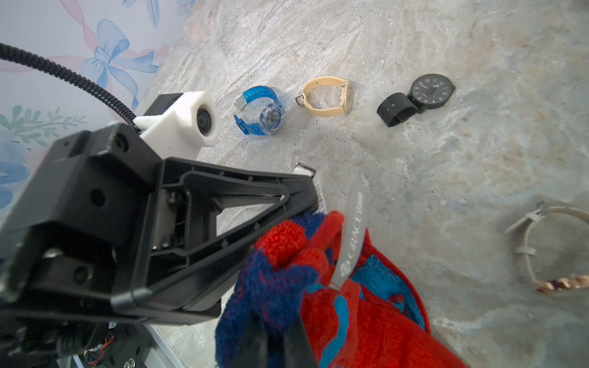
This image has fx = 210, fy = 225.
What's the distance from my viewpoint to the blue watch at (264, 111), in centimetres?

27.7cm

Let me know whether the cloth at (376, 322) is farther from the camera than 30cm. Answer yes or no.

No

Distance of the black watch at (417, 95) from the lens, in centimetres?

24.5cm

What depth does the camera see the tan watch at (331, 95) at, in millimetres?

295mm

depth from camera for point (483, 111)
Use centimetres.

22.9cm

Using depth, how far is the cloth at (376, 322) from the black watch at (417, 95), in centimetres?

22.6cm

